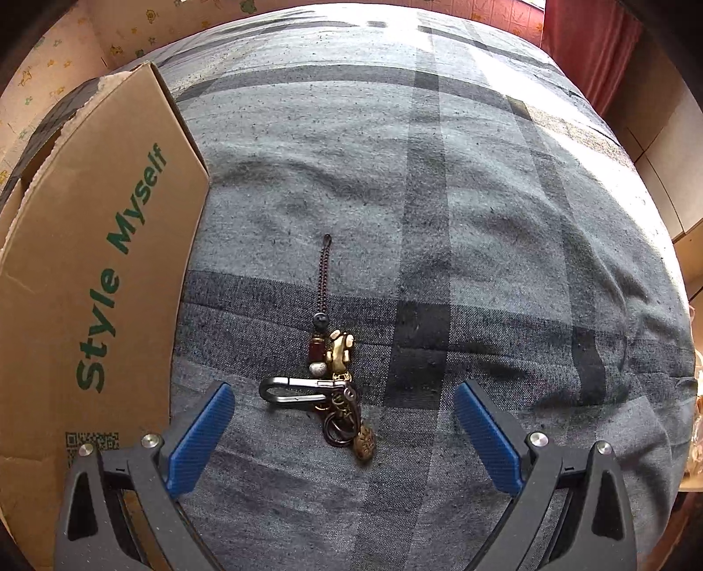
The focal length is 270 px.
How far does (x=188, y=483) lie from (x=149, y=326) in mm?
84

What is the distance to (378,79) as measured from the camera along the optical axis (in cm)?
21.6

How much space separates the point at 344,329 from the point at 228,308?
0.065 m

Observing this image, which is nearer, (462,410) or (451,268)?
(462,410)

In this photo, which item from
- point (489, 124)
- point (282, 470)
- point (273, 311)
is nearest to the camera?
point (282, 470)

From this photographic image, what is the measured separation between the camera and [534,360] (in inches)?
4.70

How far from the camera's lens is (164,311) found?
0.408 ft

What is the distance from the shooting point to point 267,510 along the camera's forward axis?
105 mm

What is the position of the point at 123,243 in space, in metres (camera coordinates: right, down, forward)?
(-0.101, -0.028, 0.090)

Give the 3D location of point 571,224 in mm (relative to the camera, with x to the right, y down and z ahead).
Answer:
(166, -60, 142)

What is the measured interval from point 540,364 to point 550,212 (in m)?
0.112

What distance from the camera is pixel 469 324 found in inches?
5.03

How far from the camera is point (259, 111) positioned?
0.202 metres

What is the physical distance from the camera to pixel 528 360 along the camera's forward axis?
4.68 inches

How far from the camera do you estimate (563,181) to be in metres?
0.164

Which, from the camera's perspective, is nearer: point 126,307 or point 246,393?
point 126,307

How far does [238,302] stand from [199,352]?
3.6 cm

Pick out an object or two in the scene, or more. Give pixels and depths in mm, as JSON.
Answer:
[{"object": "keychain", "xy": [336, 382], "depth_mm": 120}, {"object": "grey plaid sheet", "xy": [462, 220], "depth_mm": 149}]
